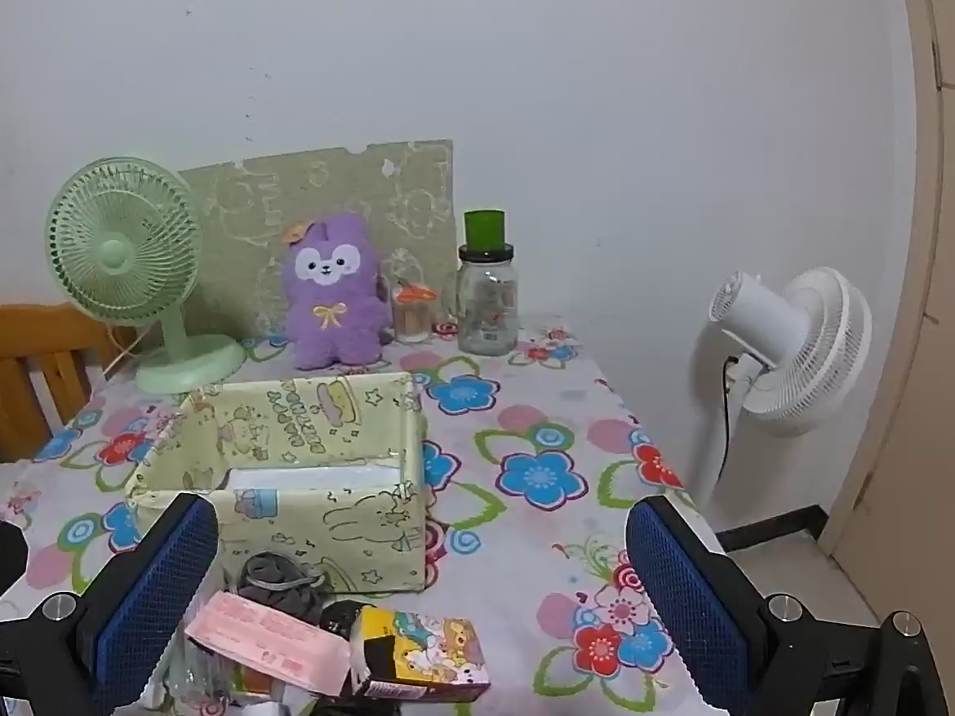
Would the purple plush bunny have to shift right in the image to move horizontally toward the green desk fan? no
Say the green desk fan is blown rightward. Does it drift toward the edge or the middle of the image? the middle
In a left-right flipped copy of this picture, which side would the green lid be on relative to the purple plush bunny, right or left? left
